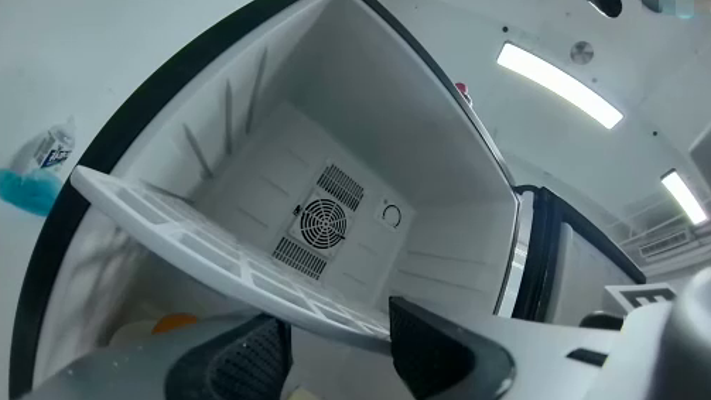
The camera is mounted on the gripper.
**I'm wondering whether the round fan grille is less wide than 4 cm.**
no

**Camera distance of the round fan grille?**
33 cm

